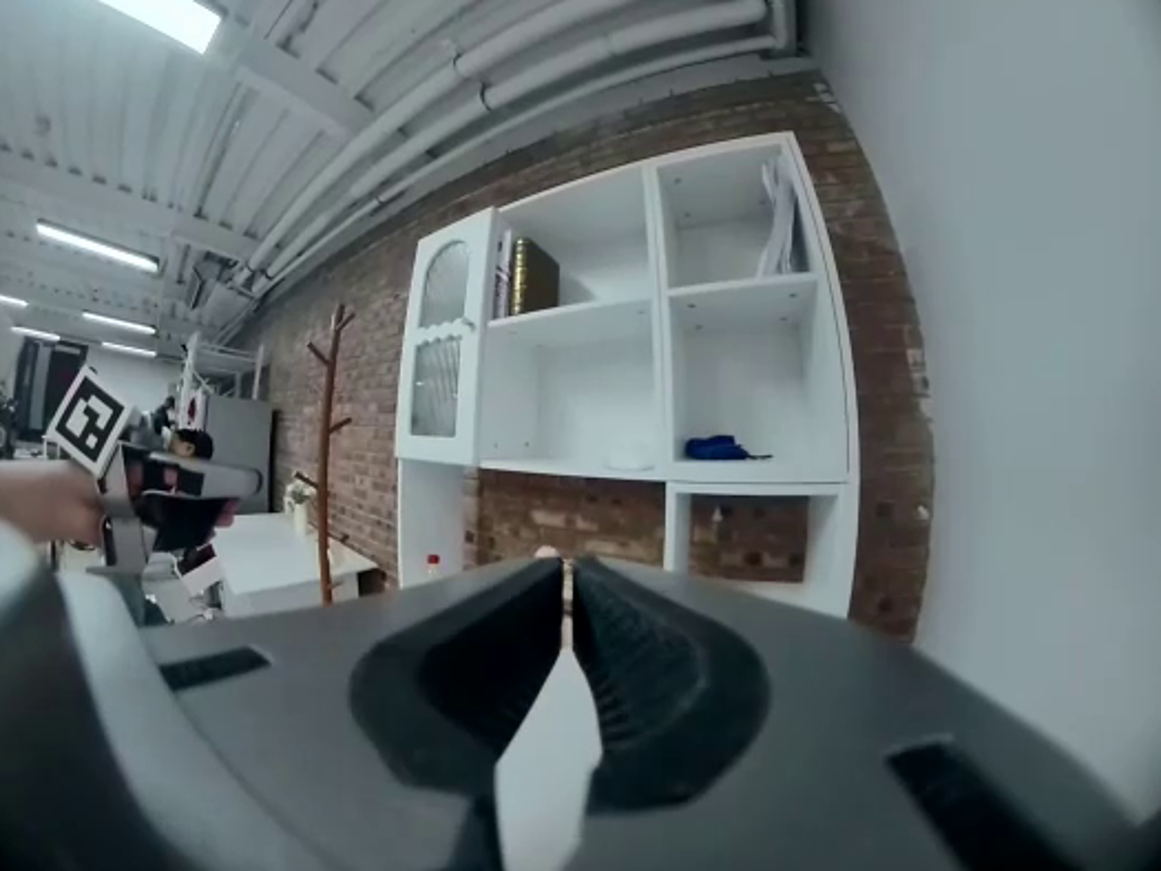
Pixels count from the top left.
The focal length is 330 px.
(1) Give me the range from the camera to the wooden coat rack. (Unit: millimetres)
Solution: approx. 963 millimetres
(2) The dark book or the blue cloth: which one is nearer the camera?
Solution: the blue cloth
